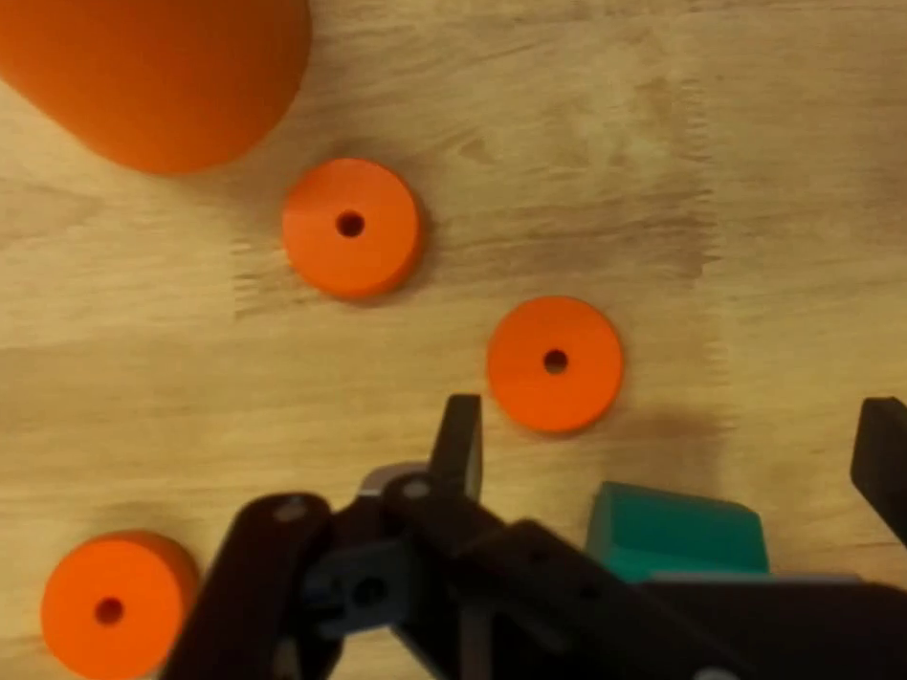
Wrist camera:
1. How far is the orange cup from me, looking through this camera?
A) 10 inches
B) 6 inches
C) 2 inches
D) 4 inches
B
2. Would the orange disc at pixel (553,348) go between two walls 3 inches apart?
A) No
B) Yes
B
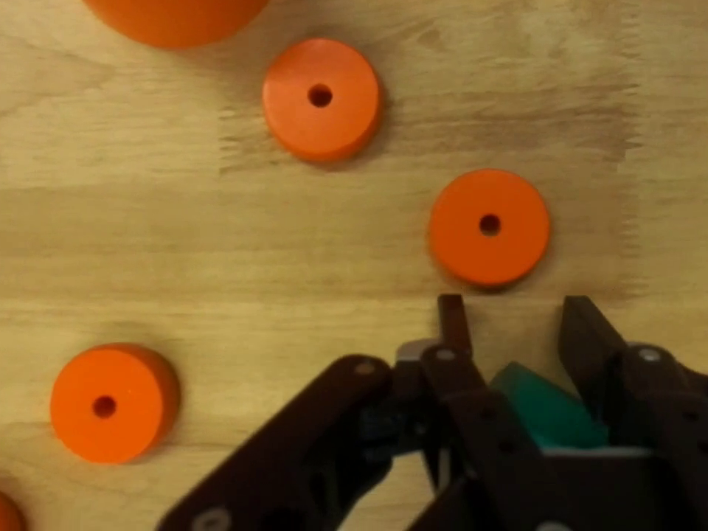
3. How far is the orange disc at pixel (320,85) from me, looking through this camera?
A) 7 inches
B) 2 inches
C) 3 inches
A
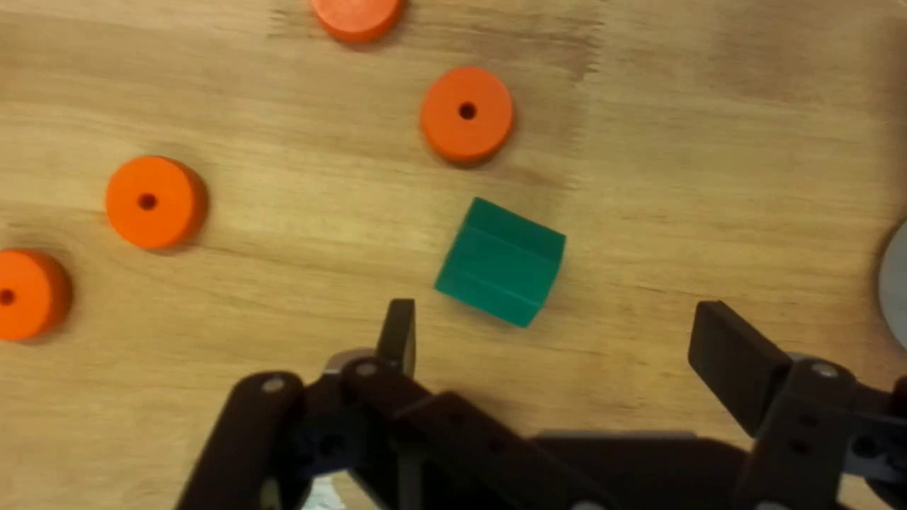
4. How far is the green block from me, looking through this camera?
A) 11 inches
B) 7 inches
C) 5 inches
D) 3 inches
B
